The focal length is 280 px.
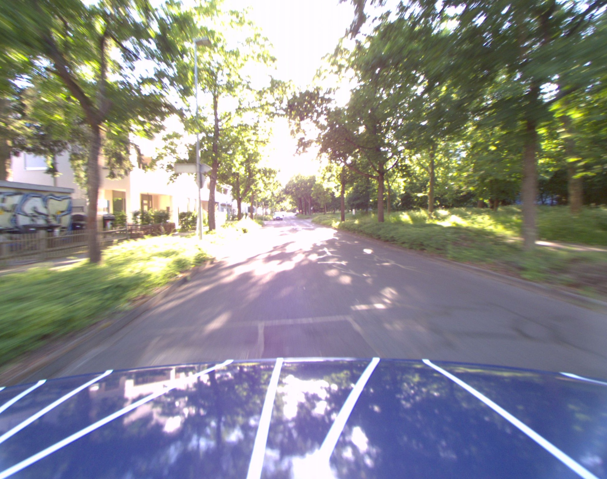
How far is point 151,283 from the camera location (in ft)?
18.3

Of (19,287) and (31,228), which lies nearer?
(19,287)

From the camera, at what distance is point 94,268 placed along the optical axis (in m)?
5.70

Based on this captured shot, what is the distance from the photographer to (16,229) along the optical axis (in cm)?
1043

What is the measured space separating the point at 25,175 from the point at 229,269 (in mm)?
24126

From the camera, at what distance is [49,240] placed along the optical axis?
8781 millimetres

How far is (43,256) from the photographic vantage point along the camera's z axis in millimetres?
8613

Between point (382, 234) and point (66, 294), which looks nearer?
point (66, 294)

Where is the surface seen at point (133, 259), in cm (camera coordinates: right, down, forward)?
(-454, 53, 731)

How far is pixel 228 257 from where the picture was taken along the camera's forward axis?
11.2 meters

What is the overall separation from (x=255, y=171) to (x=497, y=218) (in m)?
18.9

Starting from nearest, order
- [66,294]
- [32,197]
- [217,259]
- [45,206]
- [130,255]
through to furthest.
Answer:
[66,294], [130,255], [217,259], [32,197], [45,206]

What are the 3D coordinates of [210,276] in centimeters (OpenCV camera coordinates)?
(-258, 100, 777)

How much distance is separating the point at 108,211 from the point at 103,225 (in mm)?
4575

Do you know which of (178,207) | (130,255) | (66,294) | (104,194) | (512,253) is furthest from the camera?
(178,207)

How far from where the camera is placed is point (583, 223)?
10.8 m

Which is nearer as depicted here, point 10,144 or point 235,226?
point 10,144

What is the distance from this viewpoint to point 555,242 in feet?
37.1

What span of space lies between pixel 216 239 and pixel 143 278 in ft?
30.5

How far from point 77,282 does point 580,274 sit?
359 inches

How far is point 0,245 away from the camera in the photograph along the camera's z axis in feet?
23.7

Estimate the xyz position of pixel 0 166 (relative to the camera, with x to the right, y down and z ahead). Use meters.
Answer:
(-15.35, -3.64, 12.94)

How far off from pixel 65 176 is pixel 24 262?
1662cm
